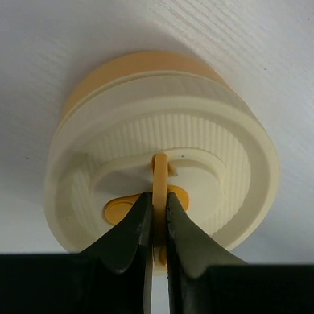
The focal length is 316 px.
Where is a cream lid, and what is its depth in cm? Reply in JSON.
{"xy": [233, 140], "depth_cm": 13.4}
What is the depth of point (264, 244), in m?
0.294
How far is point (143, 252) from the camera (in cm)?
8.3
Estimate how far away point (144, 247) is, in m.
0.087
